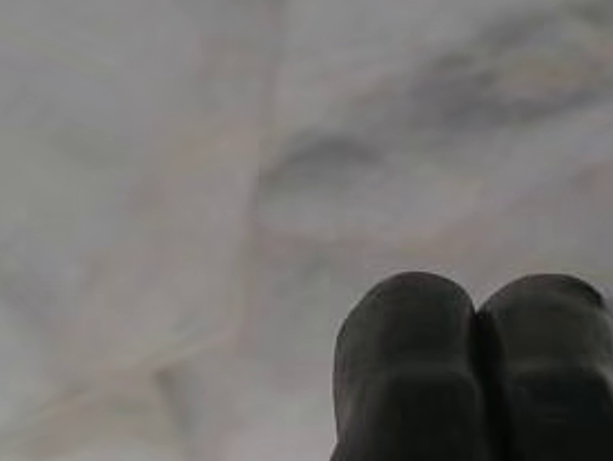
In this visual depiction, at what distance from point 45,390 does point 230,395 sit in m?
0.136

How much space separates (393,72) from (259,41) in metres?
0.095

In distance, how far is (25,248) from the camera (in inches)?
26.38

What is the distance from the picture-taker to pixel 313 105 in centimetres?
62.7

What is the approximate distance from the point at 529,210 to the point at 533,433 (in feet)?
1.813

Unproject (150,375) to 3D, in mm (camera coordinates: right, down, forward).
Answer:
(-109, 103, 650)

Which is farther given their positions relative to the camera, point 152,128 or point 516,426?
point 152,128

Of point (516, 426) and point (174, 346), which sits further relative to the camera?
point (174, 346)

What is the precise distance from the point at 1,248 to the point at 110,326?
99 mm

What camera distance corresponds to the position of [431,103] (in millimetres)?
611

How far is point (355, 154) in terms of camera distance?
2.038 feet

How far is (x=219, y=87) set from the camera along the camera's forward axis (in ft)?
2.098

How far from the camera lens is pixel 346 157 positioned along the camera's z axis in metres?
0.622

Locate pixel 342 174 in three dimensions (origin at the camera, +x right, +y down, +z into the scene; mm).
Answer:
(26, -38, 623)

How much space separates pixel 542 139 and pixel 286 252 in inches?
7.54

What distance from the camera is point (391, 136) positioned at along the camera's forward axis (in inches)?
24.26

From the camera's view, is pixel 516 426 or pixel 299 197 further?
pixel 299 197

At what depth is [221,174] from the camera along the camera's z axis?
639 mm

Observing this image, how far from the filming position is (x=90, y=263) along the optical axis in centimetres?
65.8

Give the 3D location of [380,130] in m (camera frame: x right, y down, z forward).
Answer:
(0.051, -0.068, 0.618)

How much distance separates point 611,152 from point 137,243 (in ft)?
1.095
